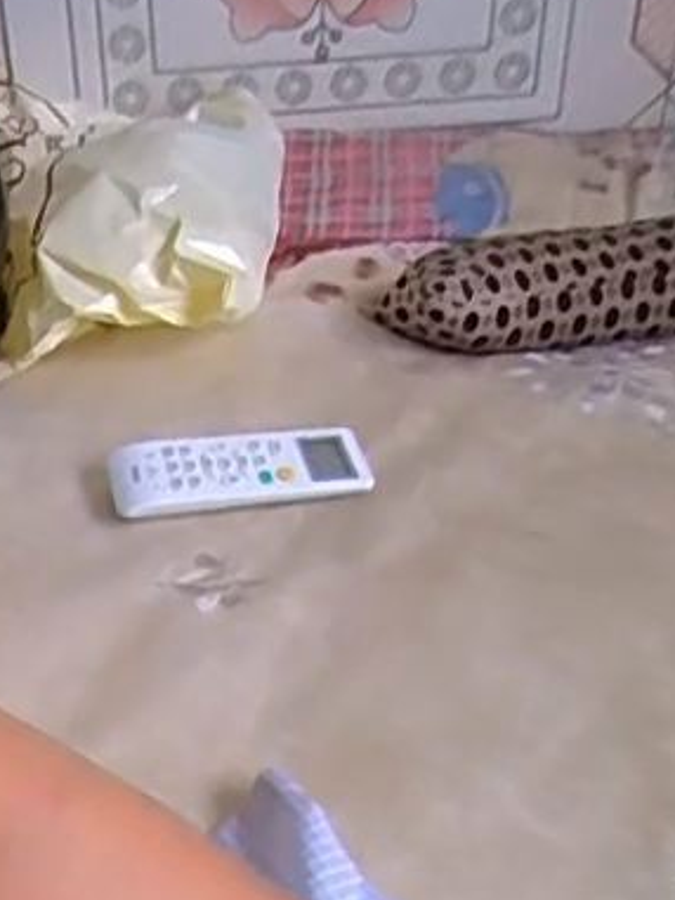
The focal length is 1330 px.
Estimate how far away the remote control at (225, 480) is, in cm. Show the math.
Opposite edges: (108, 483), (365, 456)
True span across the view: about 13.4 cm
Span in the image = sqrt((365 - 108)^2 + (483 - 456)^2) = 258 px
Depth = focal length * true span / span in the image = 1330 * 13.4 / 258 = 69.1 cm
